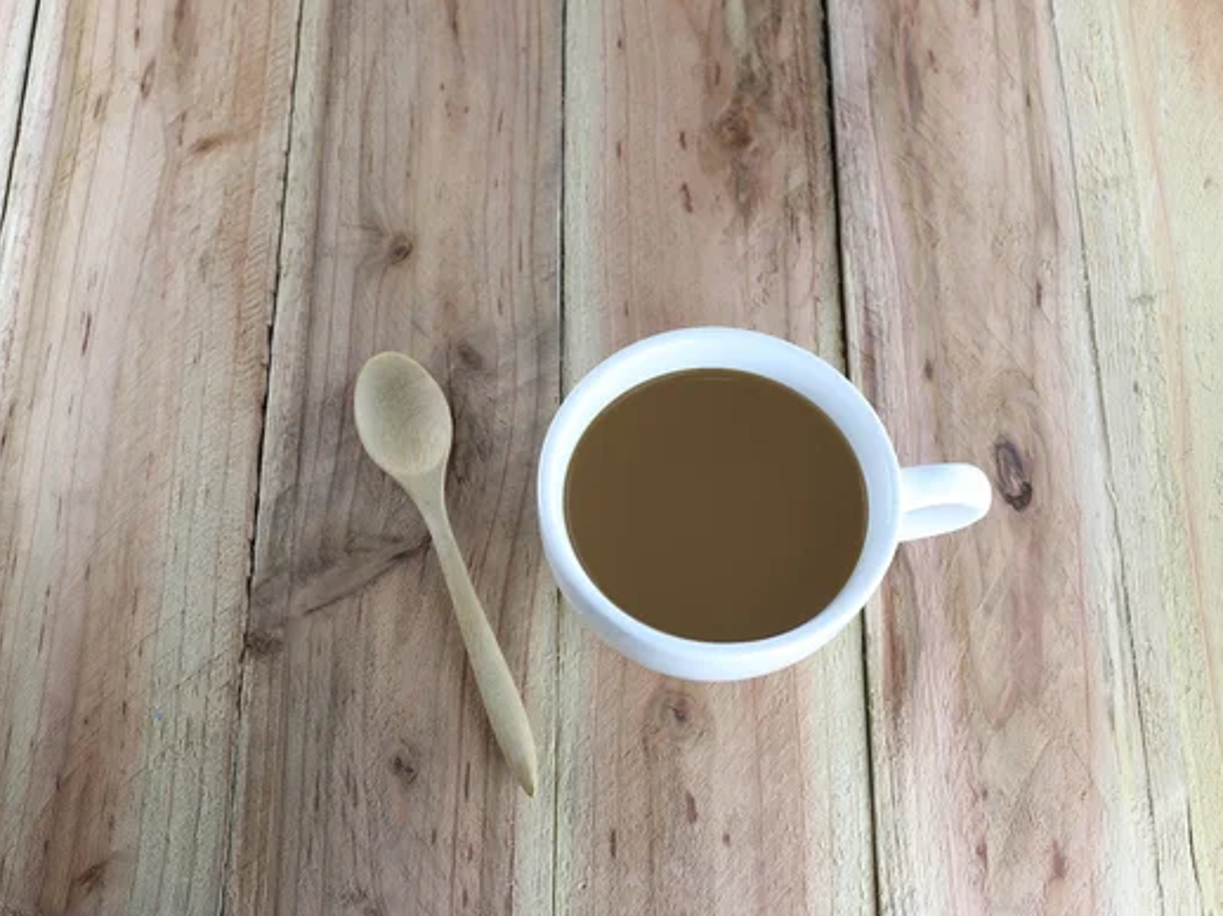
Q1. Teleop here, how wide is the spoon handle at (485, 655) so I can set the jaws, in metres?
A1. Approx. 0.008 metres

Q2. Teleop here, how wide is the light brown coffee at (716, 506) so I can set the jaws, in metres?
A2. Approx. 0.076 metres

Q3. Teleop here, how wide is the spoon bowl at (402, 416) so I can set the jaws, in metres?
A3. Approx. 0.026 metres

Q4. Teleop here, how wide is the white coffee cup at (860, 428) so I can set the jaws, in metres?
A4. Approx. 0.085 metres

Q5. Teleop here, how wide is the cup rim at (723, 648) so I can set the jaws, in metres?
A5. Approx. 0.091 metres

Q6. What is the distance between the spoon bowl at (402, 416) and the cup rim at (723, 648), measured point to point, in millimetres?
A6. Approx. 126 millimetres

